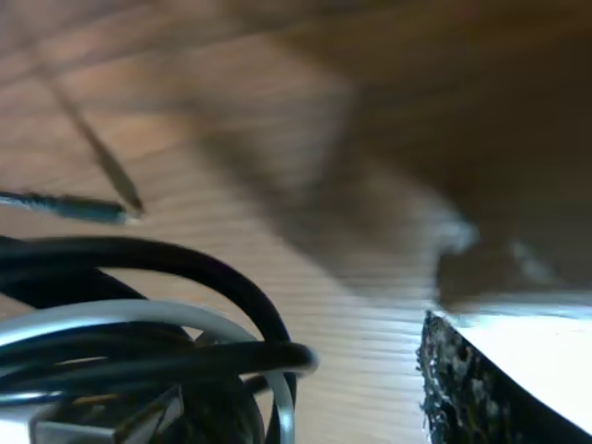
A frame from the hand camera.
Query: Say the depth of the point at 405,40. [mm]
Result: 82mm
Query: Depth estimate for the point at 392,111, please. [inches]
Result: 3.5in
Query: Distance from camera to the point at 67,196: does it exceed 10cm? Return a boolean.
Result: true
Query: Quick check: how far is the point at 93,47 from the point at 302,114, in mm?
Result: 80mm
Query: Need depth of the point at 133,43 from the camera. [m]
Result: 0.122m
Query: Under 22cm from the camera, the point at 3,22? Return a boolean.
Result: true
